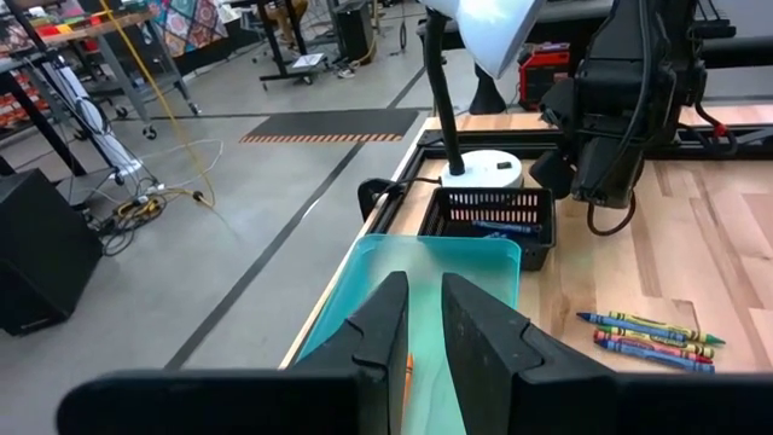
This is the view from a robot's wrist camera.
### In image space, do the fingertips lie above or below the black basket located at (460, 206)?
Below

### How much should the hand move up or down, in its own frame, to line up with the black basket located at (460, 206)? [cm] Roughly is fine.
Down 11 centimeters

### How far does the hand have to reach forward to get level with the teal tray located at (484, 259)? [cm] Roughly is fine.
~30 centimeters

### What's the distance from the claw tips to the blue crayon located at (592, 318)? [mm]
~351 millimeters

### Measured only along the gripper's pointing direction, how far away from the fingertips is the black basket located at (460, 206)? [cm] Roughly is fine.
~42 centimeters

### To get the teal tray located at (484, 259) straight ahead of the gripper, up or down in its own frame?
Down

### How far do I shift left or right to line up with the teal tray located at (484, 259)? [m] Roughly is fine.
Right 0.10 meters

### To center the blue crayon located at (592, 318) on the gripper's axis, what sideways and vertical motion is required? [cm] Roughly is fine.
Right 19 centimeters / down 17 centimeters

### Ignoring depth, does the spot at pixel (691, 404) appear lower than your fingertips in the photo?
Yes

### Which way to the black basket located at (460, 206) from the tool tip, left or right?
Right

